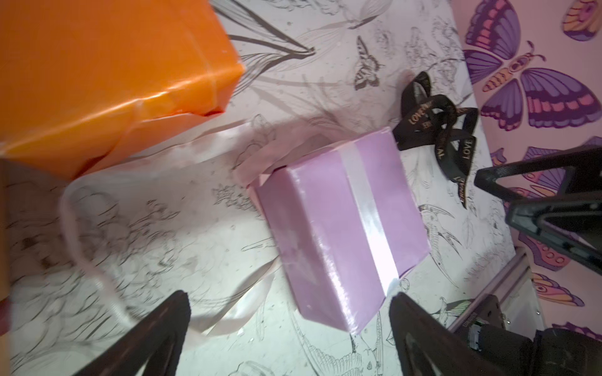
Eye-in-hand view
**Question:** how far forward must the claw go to be level with the box at (327, 199)
In millimeters, please. Number only.
**Answer:** 79

**Question:** In the end effector's frame, what is the left/right and up/down move toward the box at (327, 199) (millimeters)? Number only. Use signs: + is left and up.
**Answer:** [-28, +5]

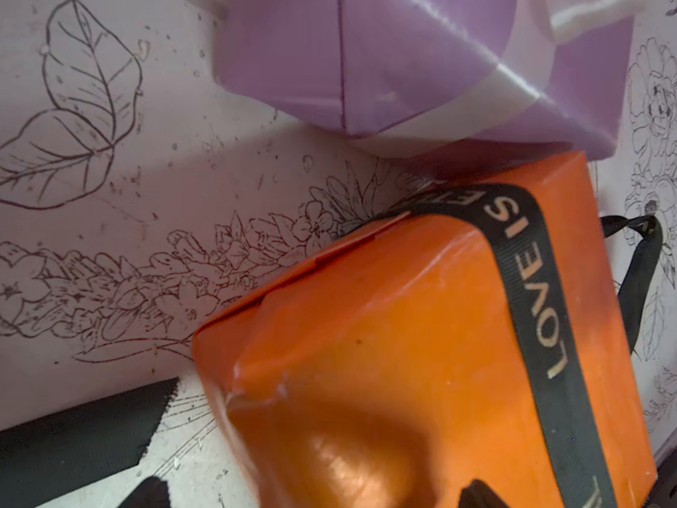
**Question:** how far forward must the claw go to be level with the orange box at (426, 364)
In millimeters, please. Number only.
**Answer:** 18

**Question:** In the end effector's frame, what is the left/right and up/down move toward the orange box (millimeters)? Number only. Count left and up as positive.
**Answer:** [-27, +24]

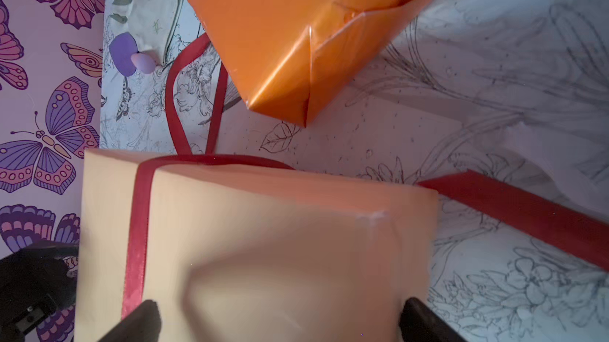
**Question:** how far forward must the claw go to be level with the shiny red satin ribbon at (136, 258)
In millimeters, please. Number only.
**Answer:** 39

**Question:** In the end effector's frame, what is the left/right and up/down move toward the orange box at (300, 20) (millimeters)? Number only. Positive means left and up.
**Answer:** [-11, +98]

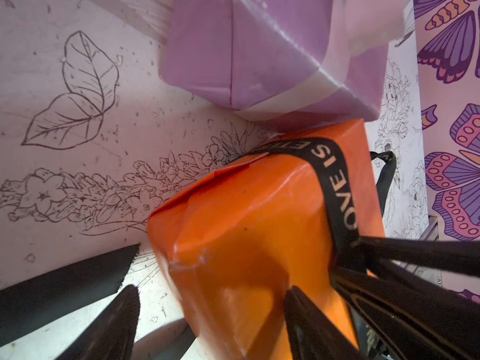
**Question:** In the end effector's frame, what is the left/right and up/down move toward the orange box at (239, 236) (millimeters)? Number only. Count left and up as positive.
**Answer:** [-11, +32]

